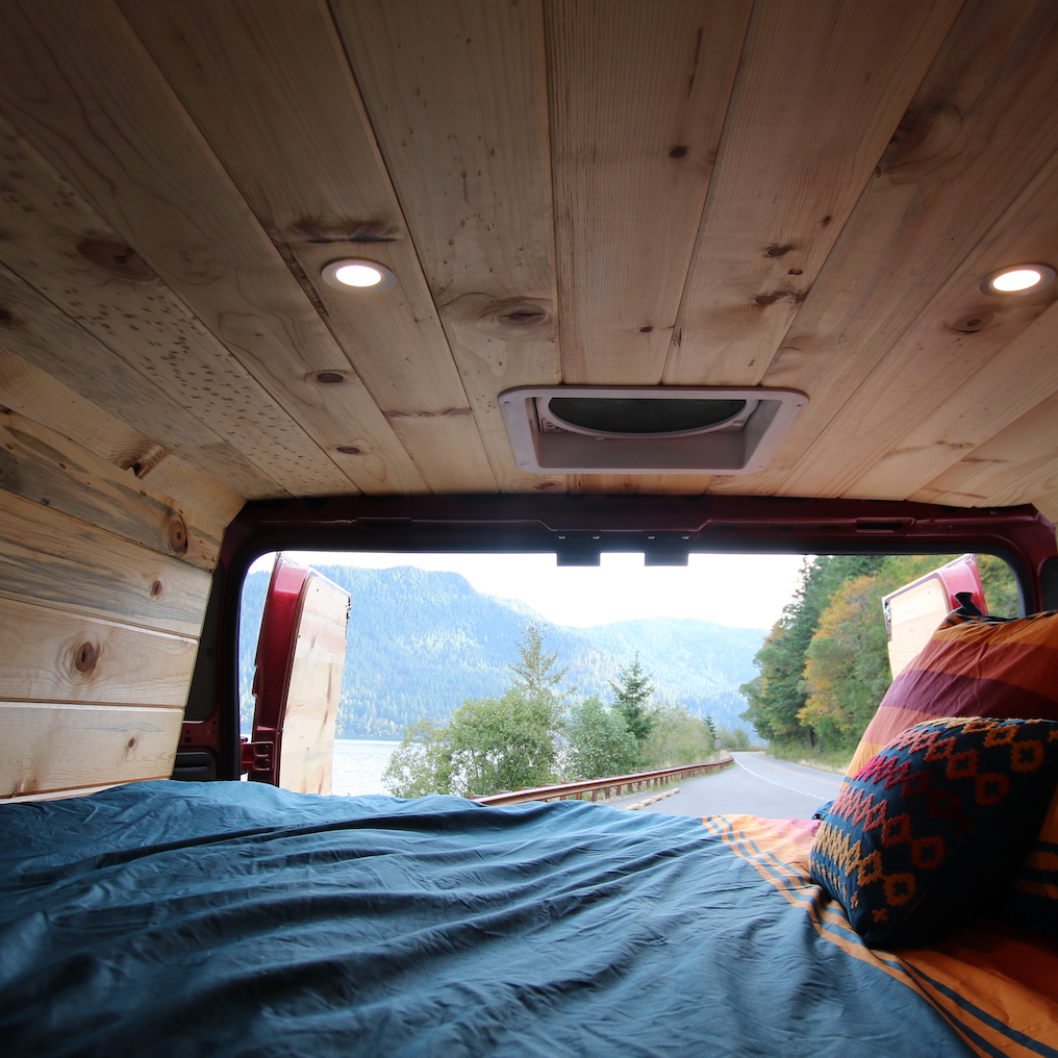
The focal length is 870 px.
**Question:** Depth estimate for the striped pillow at [1014, 665], please.
(A) 96.6 cm (B) 57.5 cm
**Answer:** A

**Question:** Which is farther away in this picture, the roof vent or the red door frame at [577, 536]?
(A) the roof vent (B) the red door frame
**Answer:** B

**Question:** Estimate how far from the lens the spot at [252, 17] is.
(A) 142.5 cm (B) 38.7 cm (C) 74.3 cm
**Answer:** C

**Question:** 100 cm: is the spot at [943, 914] farther than that from the camera?
(A) No (B) Yes
**Answer:** A

**Question:** Along the viewing direction, how far away is the spot at [244, 0]?
(A) 73.3 cm (B) 159.2 cm
**Answer:** A

